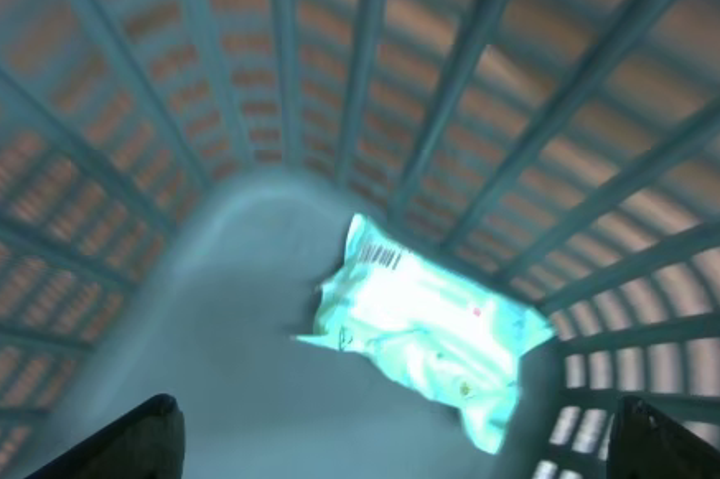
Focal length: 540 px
the pale green packet along-axis offset from the jaw tips:
154mm.
L/R offset from the gripper to the pale green packet:
Right by 28mm.
